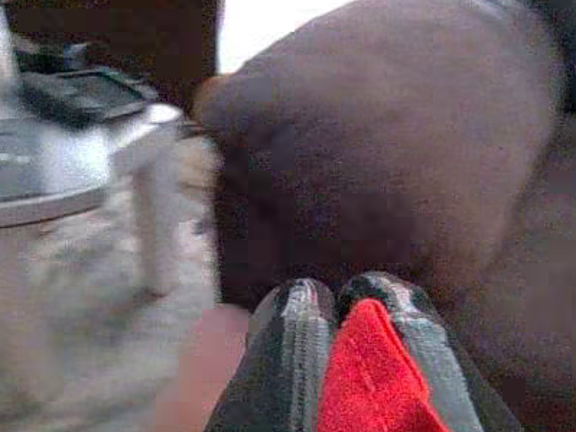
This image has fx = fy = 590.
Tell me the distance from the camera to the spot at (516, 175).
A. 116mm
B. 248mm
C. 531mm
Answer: C. 531mm
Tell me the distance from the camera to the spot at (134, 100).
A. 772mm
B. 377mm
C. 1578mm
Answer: A. 772mm
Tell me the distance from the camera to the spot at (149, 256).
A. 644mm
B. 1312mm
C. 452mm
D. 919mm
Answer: D. 919mm
